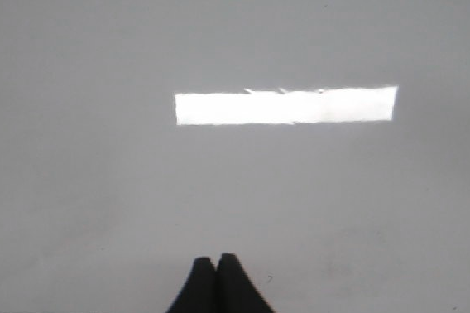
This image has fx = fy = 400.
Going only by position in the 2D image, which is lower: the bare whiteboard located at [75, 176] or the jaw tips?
The jaw tips
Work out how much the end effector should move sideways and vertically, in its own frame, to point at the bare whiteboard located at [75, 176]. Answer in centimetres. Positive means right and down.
(-9, 3)
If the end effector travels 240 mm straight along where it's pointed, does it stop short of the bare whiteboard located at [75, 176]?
No
